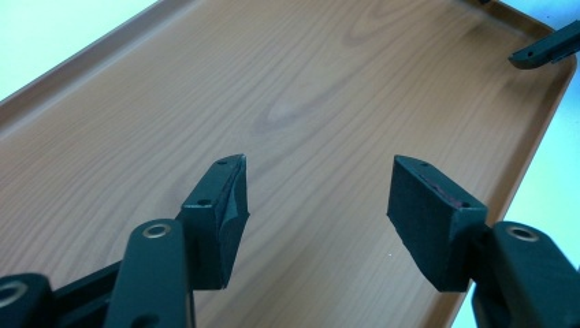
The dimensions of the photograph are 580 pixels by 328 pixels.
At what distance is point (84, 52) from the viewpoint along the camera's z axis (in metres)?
0.191

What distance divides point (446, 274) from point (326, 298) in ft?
0.296

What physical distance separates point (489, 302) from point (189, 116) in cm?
17.6

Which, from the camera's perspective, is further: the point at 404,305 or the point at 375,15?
the point at 375,15

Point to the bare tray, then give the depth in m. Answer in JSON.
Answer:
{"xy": [308, 88], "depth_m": 0.206}

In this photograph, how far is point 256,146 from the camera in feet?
0.605

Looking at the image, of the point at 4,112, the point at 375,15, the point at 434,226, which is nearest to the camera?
the point at 434,226

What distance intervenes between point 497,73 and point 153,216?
0.850 feet

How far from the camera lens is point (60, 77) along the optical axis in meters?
0.187

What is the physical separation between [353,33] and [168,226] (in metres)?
0.211

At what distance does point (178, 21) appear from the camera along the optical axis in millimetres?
222

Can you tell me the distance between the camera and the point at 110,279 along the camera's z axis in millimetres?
66

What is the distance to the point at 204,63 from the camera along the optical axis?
0.208 meters

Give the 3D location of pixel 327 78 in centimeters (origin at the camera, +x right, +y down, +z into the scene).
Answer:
(2.6, -6.1, 21.0)

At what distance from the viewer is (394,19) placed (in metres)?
0.237

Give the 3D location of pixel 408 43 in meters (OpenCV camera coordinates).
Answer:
(0.091, -0.094, 0.229)

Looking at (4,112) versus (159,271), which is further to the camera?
(4,112)

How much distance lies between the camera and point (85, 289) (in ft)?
0.208
